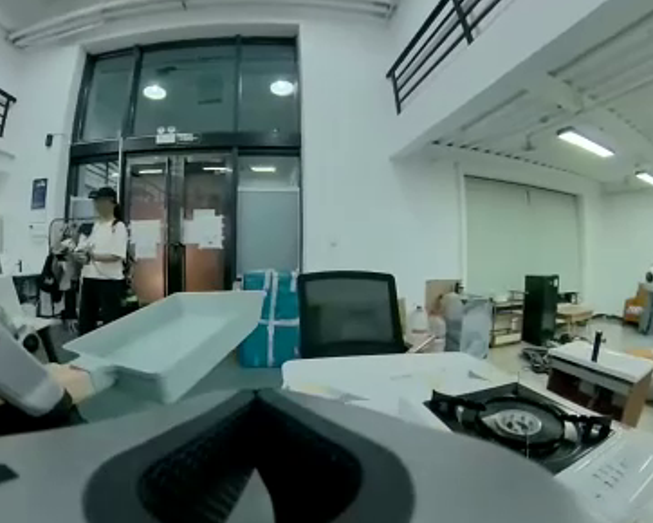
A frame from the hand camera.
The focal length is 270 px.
What depth would a depth sensor at the camera report for the spot at pixel x=45, y=179? In m, please. Leave out the unit.

2.49

How far into the scene is the spot at pixel x=17, y=143, counting from the camera? In m, please. Leave out the unit.

2.26

Depth of the spot at pixel x=303, y=82 from the viewer? In m, please. Leave out the unit.

3.41

Let me know the depth of the spot at pixel x=365, y=251. In m, please. Leave out the unit.

3.69

